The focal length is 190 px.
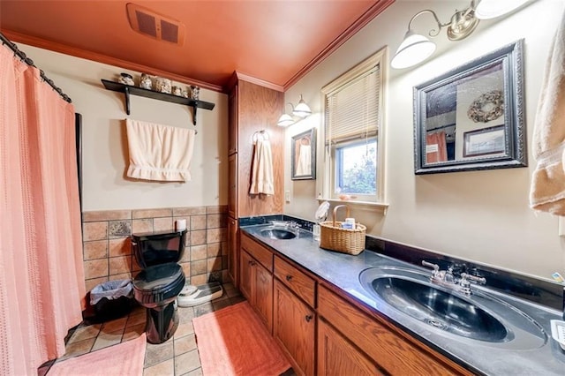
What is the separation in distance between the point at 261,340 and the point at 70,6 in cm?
277

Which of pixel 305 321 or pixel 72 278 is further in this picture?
pixel 72 278

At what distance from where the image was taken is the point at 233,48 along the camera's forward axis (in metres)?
1.75

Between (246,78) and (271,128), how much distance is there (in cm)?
59

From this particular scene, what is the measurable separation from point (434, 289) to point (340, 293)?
1.49ft

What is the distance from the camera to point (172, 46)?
1.73 m

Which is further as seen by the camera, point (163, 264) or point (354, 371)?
point (163, 264)

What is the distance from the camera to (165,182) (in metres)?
2.12

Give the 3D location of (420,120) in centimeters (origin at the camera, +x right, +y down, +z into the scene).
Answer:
(78, -38, 109)

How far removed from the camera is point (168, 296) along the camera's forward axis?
150 centimetres

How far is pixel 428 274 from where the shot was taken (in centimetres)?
100

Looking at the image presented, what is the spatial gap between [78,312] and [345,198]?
226 centimetres

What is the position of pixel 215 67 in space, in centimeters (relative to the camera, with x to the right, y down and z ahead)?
(-69, -125, 202)

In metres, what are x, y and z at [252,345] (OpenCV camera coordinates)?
(-0.23, 1.19, 1.48)

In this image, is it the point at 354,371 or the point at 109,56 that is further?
the point at 109,56

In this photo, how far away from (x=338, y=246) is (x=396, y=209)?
434 millimetres

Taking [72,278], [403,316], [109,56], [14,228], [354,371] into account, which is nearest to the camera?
[403,316]

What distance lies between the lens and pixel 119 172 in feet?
6.32

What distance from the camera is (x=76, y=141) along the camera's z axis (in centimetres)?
174

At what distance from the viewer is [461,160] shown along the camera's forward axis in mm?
938

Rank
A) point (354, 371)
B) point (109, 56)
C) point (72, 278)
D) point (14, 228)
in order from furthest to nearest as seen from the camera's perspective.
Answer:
point (109, 56) > point (72, 278) > point (14, 228) > point (354, 371)

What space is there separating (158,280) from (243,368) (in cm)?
92

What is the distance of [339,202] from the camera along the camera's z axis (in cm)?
165
